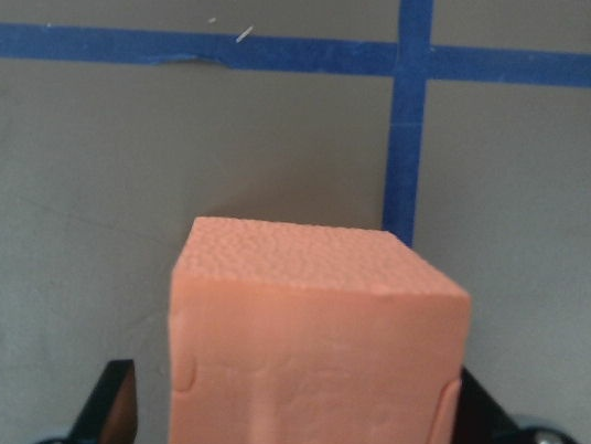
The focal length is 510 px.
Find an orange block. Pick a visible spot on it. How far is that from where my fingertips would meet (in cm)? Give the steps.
Where the fingertips would meet: at (278, 371), depth ≈ 16.0 cm
Orange block: at (318, 337), depth ≈ 10.3 cm
Ahead = object depth - fingertip depth = 10.3 - 16.0 = -5.7 cm
Right of the fingertips ≈ 0.4 cm
Down from the fingertips ≈ -2.8 cm
Straight-line distance = √(ahead² + right² + down²) = √((-5.7)² + 0.4² + (-2.8)²) = 6.4 cm
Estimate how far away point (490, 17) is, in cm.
15.0
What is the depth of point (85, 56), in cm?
15.1
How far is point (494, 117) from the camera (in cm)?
15.3
